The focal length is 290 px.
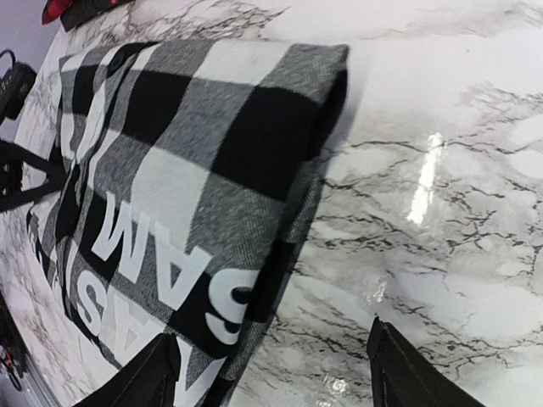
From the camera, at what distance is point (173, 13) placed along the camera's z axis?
0.21 m

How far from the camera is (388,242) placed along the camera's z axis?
0.381ft

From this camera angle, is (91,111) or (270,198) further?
(91,111)

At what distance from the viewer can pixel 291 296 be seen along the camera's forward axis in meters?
0.13

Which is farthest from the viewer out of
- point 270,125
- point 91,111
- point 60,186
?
point 60,186

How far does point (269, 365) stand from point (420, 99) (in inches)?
5.80

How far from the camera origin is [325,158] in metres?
0.14

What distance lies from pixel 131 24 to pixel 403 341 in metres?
0.34

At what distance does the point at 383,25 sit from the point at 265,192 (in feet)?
0.37

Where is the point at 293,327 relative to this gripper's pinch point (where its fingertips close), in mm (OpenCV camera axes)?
(13, 8, 35)

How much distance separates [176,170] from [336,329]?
9.8 cm

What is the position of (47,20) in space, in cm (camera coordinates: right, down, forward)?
(-33.1, -27.6, 30.1)

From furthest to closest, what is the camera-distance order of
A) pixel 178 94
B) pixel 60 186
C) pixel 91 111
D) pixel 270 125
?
1. pixel 60 186
2. pixel 91 111
3. pixel 178 94
4. pixel 270 125

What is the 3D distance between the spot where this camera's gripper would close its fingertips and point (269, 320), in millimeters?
42

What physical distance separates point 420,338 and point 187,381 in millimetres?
103

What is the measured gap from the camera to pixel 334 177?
13.1cm

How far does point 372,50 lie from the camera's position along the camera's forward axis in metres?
0.13

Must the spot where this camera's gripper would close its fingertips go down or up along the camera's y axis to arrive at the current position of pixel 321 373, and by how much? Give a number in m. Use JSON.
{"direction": "down", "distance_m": 0.029}

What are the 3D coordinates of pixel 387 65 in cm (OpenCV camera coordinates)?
(6.1, -6.7, 12.6)

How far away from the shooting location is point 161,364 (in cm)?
7.7

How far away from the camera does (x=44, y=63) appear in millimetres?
390

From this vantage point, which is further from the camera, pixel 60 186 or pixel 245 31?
pixel 60 186

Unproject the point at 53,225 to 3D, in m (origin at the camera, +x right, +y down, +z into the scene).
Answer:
(-0.155, 0.017, 0.175)

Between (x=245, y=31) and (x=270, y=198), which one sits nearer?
(x=270, y=198)

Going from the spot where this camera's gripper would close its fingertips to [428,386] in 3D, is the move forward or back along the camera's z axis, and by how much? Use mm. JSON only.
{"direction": "back", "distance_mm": 39}

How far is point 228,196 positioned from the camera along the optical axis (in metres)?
0.11

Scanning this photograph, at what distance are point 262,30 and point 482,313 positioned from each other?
0.19 metres
